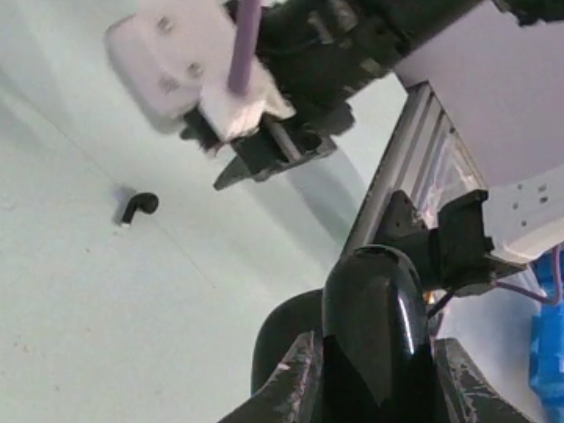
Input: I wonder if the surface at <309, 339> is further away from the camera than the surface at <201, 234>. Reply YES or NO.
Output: NO.
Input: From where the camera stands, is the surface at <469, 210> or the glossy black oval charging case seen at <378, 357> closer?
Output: The glossy black oval charging case seen at <378, 357>.
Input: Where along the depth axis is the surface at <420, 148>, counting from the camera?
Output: About 0.834 meters.
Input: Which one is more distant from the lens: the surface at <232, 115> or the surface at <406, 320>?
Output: The surface at <232, 115>.
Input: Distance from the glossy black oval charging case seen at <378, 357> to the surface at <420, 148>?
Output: About 0.724 meters.
